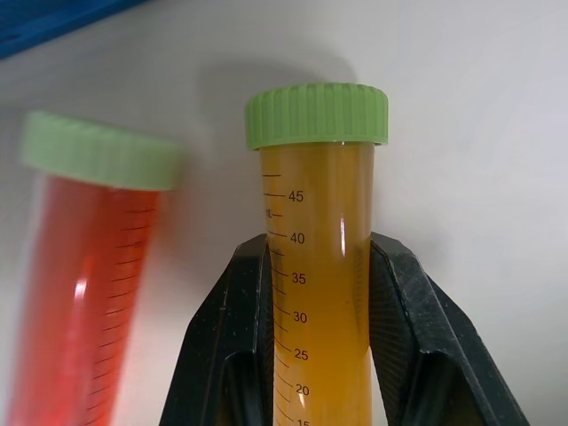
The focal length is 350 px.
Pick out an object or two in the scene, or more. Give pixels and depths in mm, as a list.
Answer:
- red tube (83, 285): 93 mm
- yellow tube (318, 266): 80 mm

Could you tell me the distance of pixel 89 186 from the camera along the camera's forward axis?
88 mm

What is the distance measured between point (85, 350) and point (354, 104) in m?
0.097

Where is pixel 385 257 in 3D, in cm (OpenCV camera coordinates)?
(2.1, 1.0, 7.7)

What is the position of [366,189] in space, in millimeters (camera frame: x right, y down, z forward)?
(19, -6, 84)

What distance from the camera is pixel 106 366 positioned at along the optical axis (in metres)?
0.104

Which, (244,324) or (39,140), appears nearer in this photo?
(244,324)

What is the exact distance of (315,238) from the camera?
0.079 m

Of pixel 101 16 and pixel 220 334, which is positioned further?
pixel 101 16

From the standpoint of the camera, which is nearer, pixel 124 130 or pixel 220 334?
pixel 220 334

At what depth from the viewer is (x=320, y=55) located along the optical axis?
96 mm

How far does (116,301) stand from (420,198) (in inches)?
3.60

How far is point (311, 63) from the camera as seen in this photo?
0.315ft

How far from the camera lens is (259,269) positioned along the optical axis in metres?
0.076

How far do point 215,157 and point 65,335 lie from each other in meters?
0.065

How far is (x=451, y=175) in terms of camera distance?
0.100m

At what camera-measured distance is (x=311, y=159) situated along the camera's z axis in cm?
7.7
